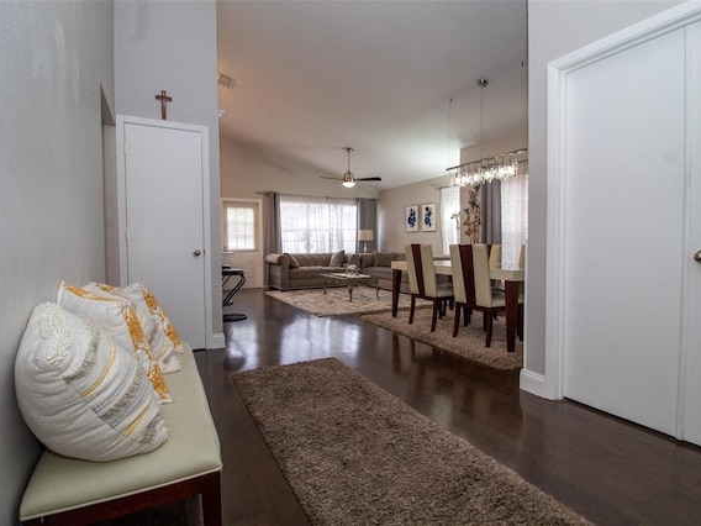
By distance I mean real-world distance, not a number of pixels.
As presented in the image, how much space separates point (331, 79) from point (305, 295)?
3634 millimetres

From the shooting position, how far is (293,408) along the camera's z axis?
2154mm

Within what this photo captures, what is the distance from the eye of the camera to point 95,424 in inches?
34.1

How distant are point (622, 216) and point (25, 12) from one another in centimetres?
258

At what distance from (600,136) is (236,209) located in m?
7.34

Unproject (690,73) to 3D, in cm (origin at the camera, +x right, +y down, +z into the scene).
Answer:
(159, -89, 174)

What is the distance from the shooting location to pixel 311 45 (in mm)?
4153

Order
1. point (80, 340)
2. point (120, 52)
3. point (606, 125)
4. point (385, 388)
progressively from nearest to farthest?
point (80, 340), point (606, 125), point (385, 388), point (120, 52)

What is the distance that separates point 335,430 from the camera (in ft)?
6.18

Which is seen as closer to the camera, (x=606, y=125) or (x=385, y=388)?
(x=606, y=125)

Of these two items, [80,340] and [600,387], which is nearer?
[80,340]

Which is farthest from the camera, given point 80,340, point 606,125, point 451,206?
point 451,206

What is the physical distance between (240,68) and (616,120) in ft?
14.9

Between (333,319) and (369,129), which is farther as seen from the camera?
(369,129)

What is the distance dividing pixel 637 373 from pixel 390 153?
19.2ft

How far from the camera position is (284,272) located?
24.6ft

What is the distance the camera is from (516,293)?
123 inches

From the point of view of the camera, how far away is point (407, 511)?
1.31m

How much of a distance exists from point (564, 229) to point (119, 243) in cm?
332

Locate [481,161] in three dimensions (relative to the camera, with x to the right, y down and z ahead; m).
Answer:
(1.68, -1.30, 4.75)

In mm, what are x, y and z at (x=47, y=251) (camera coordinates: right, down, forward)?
(-942, -37, 1160)

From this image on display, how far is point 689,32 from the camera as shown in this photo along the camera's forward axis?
5.67 ft

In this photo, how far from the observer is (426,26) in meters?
3.57
